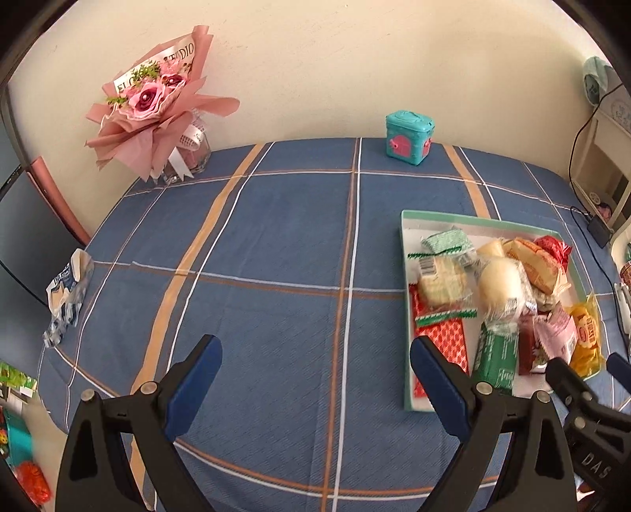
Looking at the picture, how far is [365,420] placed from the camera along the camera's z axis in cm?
18.4

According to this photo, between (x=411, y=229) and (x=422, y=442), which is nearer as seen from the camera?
(x=422, y=442)

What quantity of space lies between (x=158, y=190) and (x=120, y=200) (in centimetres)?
18.1

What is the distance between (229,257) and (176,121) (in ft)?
0.887

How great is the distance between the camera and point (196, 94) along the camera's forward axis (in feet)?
1.035

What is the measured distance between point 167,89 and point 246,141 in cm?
29.0

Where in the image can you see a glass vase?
(198,156)

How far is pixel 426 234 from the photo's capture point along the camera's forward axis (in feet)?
0.968

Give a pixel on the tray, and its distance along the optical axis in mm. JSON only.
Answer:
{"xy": [406, 221], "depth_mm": 294}

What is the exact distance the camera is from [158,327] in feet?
0.861

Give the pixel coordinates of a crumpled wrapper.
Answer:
(66,292)

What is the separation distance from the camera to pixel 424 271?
0.724 ft

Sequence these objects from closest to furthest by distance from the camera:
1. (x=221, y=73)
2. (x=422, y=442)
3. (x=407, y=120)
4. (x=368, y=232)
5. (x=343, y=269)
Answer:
(x=422, y=442) → (x=343, y=269) → (x=368, y=232) → (x=407, y=120) → (x=221, y=73)

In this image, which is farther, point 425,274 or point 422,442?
point 425,274

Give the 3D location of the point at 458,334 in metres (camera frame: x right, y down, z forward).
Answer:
(0.144, 0.064, 0.205)

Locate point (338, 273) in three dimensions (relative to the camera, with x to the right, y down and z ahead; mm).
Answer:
(28, 4, 281)

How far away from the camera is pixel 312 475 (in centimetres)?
15.7

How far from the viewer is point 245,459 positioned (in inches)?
6.67

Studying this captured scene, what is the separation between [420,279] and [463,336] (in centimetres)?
7.7

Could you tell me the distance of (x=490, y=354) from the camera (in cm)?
17.4
